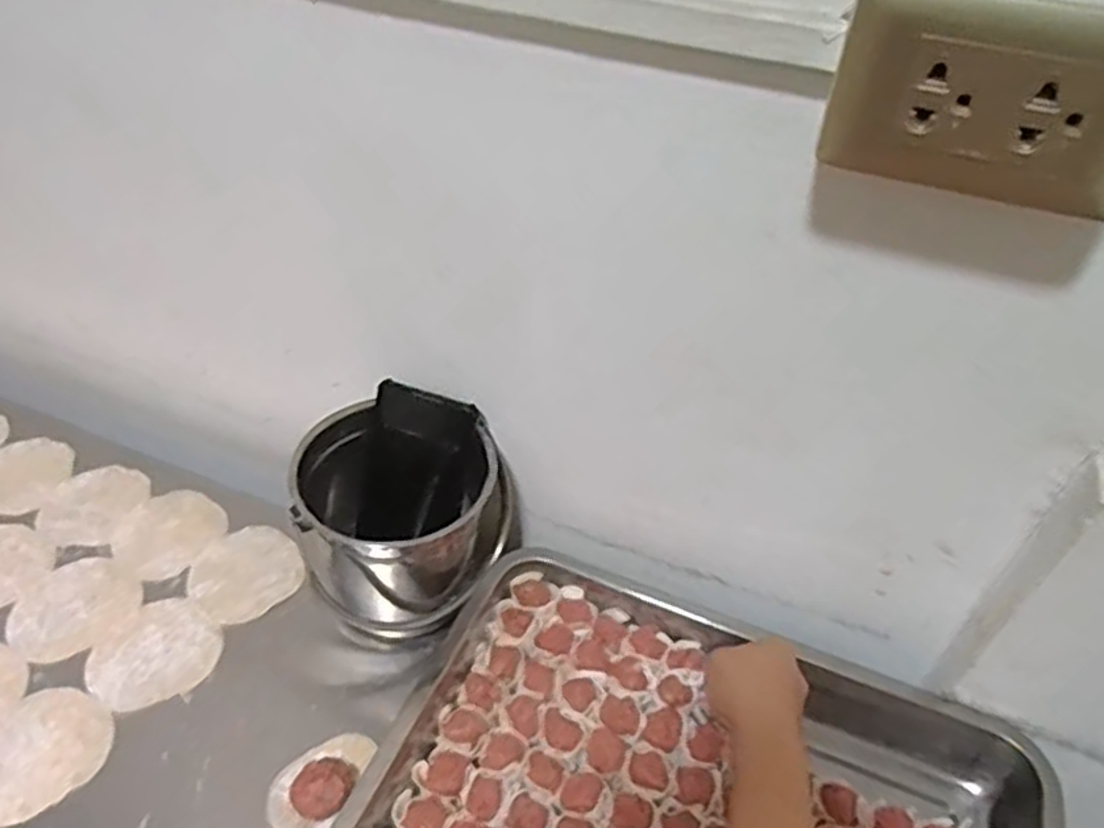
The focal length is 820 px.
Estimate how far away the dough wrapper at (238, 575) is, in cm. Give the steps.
Opposite edges: (198, 606), (294, 541)
Actual span ≈ 9.0 cm
Apparent span = sqrt((294 - 198)^2 + (606 - 541)^2) = 116 px
Depth = focal length * actual span / apparent span = 820 * 9.0 / 116 = 63.6 cm
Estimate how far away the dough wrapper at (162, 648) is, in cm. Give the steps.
Opposite edges: (102, 703), (208, 615)
Actual span ≈ 9.8 cm
Apparent span = sqrt((208 - 102)^2 + (703 - 615)^2) = 138 px
Depth = focal length * actual span / apparent span = 820 * 9.8 / 138 = 58.2 cm
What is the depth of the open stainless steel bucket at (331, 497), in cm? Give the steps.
Opposite edges: (373, 399), (373, 637)
Actual span ≈ 17.2 cm
Apparent span = 637 - 399 = 238 px
Depth = focal length * actual span / apparent span = 820 * 17.2 / 238 = 59.3 cm
